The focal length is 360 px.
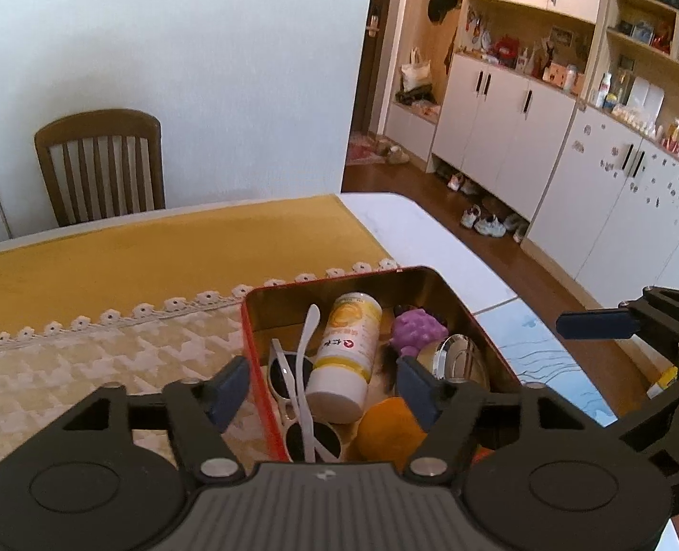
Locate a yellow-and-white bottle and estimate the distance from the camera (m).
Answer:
(347, 346), 0.261 m

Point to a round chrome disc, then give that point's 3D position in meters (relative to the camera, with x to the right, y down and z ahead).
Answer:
[456,358], at (0.090, 0.063, 0.258)

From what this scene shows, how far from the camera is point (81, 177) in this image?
85.7 centimetres

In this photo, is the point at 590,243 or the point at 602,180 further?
the point at 590,243

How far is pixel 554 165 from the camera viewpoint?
164.6cm

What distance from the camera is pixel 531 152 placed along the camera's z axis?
1.755m

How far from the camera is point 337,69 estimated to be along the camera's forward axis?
3.528ft

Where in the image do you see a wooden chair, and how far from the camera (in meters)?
(99, 164), 0.860 meters

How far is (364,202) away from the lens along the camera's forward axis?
54.6 centimetres

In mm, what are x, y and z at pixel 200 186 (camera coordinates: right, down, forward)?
(-473, -306, 1131)

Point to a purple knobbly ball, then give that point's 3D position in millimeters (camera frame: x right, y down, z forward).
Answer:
(416, 329), at (64, 45, 289)

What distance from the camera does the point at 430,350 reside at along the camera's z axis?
0.844 feet

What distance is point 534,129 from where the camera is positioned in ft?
5.547

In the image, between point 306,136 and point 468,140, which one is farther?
point 468,140

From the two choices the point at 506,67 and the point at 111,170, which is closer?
the point at 111,170

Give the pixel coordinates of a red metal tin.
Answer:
(252, 341)

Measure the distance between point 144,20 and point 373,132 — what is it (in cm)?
249.1

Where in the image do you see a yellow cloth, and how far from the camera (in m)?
(137, 256), 0.374 m

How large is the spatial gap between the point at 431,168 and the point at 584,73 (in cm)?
144.9

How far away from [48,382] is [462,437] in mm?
337

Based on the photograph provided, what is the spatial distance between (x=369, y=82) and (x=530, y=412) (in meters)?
3.183

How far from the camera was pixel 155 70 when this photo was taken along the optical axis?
2.670ft

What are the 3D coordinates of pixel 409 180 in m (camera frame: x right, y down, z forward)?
(0.513, -0.693, 2.501)
